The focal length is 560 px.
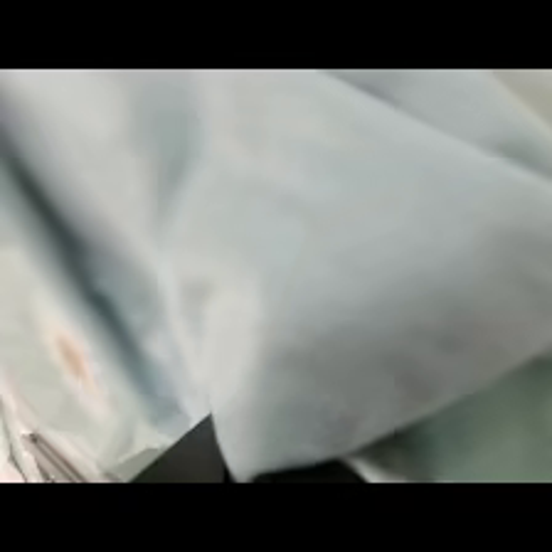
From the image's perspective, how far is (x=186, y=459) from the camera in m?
0.143
